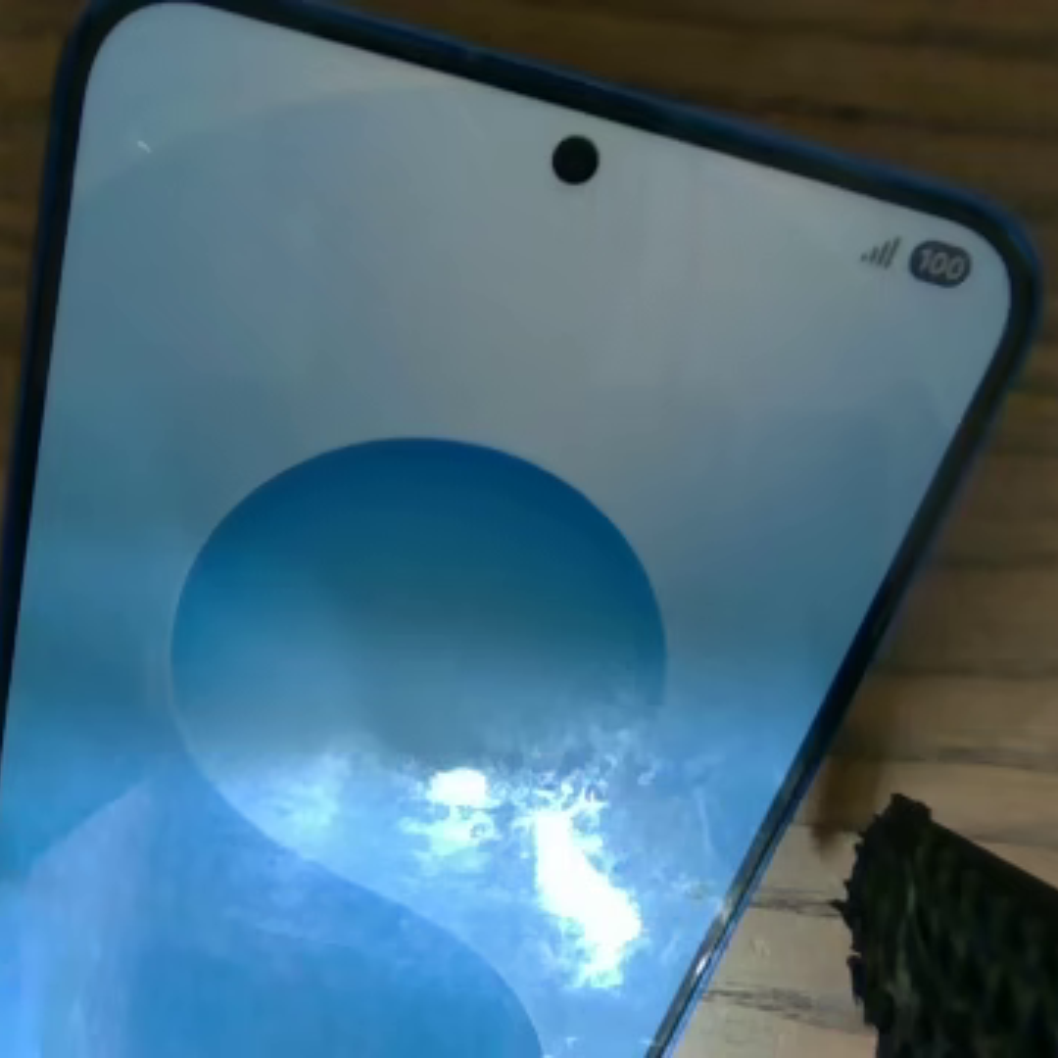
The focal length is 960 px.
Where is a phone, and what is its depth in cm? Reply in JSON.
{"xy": [524, 362], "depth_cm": 8.0}
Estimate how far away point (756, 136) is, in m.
0.076
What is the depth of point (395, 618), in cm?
8.8
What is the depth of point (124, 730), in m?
0.093
